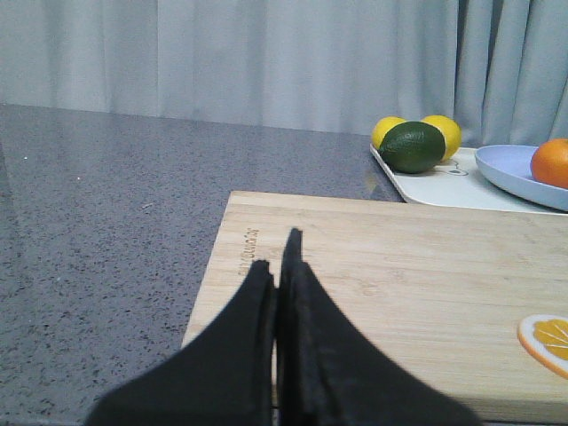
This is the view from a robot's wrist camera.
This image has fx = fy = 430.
Tell me the distance from the viewpoint to pixel <261, 357>. -> Approximately 7.2 cm
Let me know the depth of pixel <164, 67>. -> Approximately 74.0 cm
Is pixel <318, 190> less than 90 cm from the camera? Write 1 for yes and 0 for no. -> 1
Estimate depth: pixel <532, 295>. -> Approximately 28.6 cm
What is the distance between the camera and pixel <377, 70>? -> Approximately 75.1 cm
